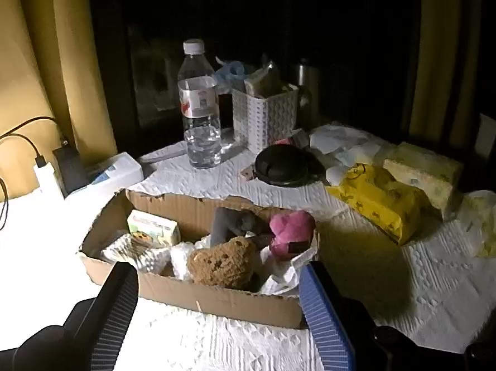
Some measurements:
Turned upside down by a half turn, would the image show the small carton at <154, 229> in its left half? -> no
For the shortest reach from an image edge to the small carton at <154, 229>, should the arm enter from the right or left edge? -> left
